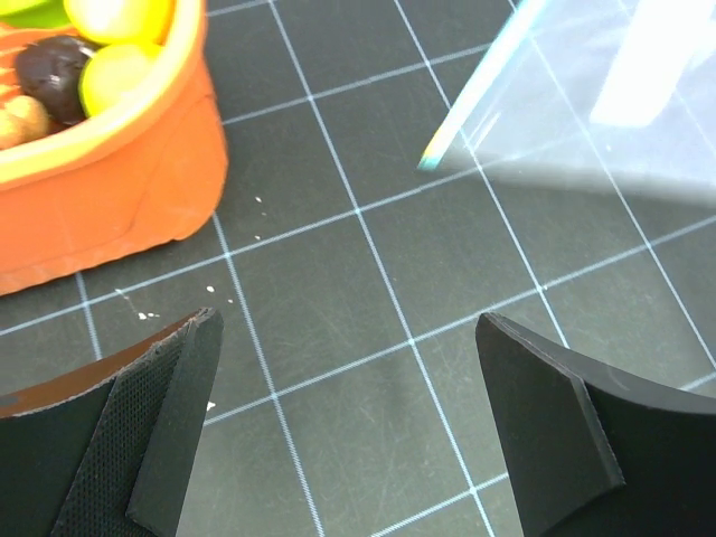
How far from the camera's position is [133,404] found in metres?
0.091

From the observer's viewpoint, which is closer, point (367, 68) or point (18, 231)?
point (18, 231)

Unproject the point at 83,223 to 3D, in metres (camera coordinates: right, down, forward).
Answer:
(-0.144, -0.025, 0.227)

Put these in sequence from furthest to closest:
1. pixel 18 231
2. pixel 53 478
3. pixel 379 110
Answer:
pixel 379 110, pixel 18 231, pixel 53 478

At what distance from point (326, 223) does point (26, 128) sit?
196mm

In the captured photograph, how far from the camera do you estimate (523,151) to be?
366 millimetres

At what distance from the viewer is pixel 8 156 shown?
159 millimetres

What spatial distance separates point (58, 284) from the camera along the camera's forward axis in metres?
0.310

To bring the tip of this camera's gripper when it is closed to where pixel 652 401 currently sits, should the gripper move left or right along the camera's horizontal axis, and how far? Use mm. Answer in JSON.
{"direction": "right", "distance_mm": 53}

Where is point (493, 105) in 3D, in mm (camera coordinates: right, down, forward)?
(116, -142, 375)

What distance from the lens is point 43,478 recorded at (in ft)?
0.213

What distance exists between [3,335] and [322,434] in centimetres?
22.9

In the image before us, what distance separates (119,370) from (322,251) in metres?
0.242

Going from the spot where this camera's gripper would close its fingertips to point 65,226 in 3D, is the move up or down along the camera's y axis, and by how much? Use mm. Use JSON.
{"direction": "up", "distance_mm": 41}

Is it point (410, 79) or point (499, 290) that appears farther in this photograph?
point (410, 79)

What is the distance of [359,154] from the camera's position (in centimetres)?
35.4

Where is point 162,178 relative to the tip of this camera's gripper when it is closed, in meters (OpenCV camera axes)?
(-0.099, -0.067, 0.079)

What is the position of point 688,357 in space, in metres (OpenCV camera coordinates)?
(0.252, 0.066, 0.332)

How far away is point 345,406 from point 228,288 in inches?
4.67

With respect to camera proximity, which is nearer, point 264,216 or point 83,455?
point 83,455

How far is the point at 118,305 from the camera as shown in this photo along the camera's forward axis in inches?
12.17

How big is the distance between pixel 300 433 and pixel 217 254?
0.141 metres

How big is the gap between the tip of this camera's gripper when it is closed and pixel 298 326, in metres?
0.172

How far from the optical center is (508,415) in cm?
12.2

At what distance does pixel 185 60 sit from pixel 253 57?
21.8 centimetres

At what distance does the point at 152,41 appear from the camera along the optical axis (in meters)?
0.296

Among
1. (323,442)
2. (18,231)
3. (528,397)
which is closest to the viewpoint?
(528,397)
